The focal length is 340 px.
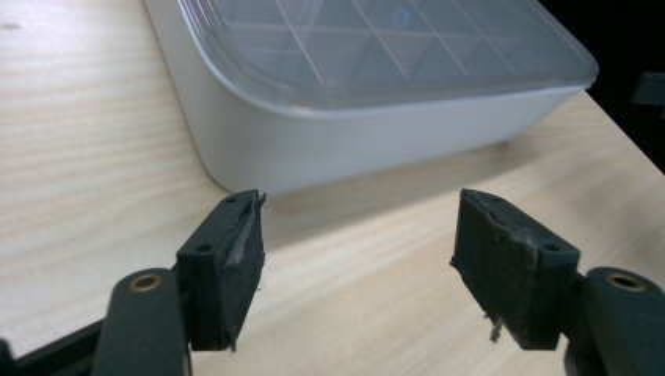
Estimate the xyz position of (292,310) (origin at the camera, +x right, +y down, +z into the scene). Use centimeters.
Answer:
(-2.0, 6.1, 17.0)

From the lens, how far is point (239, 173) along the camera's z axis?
171 millimetres

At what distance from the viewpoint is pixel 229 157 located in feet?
0.538

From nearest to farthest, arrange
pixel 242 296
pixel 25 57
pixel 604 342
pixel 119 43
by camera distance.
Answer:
pixel 604 342, pixel 242 296, pixel 25 57, pixel 119 43

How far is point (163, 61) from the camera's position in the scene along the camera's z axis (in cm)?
21.5

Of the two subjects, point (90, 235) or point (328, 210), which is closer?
point (90, 235)

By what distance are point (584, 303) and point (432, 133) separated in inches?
6.44

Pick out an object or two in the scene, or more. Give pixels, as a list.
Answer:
- lid (377, 47)

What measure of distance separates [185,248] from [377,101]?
0.112 metres

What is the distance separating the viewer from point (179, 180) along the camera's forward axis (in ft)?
0.592

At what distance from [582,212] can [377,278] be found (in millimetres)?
256

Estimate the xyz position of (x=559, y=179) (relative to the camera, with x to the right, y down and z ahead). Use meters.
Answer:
(0.230, -0.009, 0.343)

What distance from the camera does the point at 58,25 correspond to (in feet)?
0.652

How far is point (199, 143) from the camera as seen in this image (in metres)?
0.177

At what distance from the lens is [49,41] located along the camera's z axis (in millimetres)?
191

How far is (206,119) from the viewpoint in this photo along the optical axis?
0.160 meters

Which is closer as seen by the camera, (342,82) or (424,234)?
(342,82)

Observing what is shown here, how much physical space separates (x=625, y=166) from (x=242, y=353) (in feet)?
1.657
